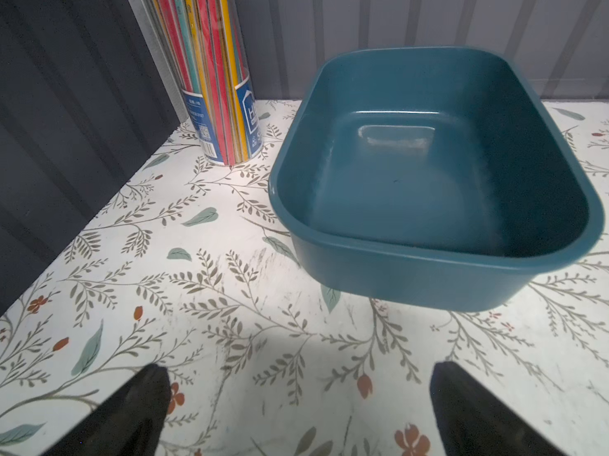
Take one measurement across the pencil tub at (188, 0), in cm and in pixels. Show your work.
True span: about 6.6 cm
Edges: (173, 72), (243, 47)
Apparent span = sqrt((243 - 173)^2 + (72 - 47)^2) = 74 px
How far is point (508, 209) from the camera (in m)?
0.20
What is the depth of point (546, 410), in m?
0.13
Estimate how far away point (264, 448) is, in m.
0.14
